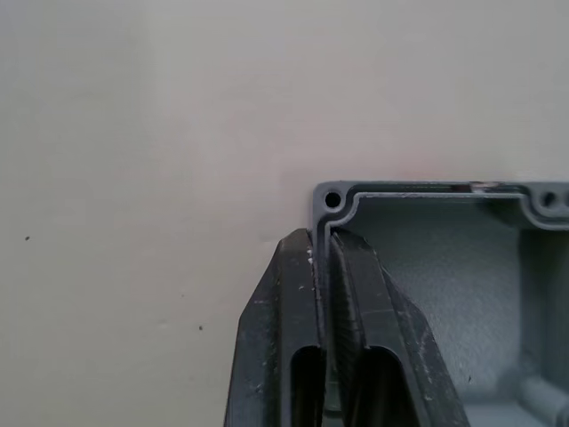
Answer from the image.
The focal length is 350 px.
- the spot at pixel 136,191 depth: 0.10 m
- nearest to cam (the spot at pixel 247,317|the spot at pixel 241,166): the spot at pixel 247,317
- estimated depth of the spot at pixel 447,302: 0.10 m
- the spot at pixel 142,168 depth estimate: 0.10 m
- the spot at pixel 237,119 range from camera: 0.10 m
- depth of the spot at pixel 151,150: 0.10 m
